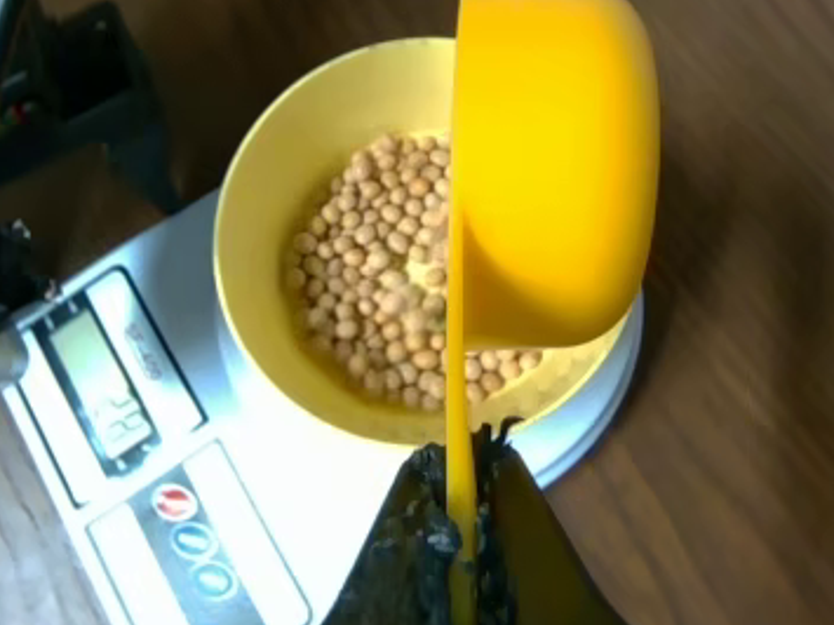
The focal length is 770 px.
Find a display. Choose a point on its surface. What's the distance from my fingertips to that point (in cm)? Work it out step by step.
Where the fingertips would meet: at (435, 522), depth: about 9.5 cm
Display: at (111, 412), depth: about 26.7 cm
Forward = object depth - fingertip depth = 26.7 - 9.5 = 17.2 cm
Right of the fingertips: about -11.4 cm
Down from the fingertips: about 2.5 cm
Straight-line distance = sqrt(forward^2 + right^2 + down^2) = sqrt(17.2^2 + (-11.4)^2 + 2.5^2) = 20.8 cm
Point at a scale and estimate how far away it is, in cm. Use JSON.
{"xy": [217, 492], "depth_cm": 25.6}
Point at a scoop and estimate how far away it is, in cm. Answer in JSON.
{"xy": [555, 85], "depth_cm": 10.0}
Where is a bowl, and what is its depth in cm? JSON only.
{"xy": [379, 92], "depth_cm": 24.2}
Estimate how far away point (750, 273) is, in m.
0.29
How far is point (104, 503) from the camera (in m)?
0.26
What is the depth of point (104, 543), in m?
0.26
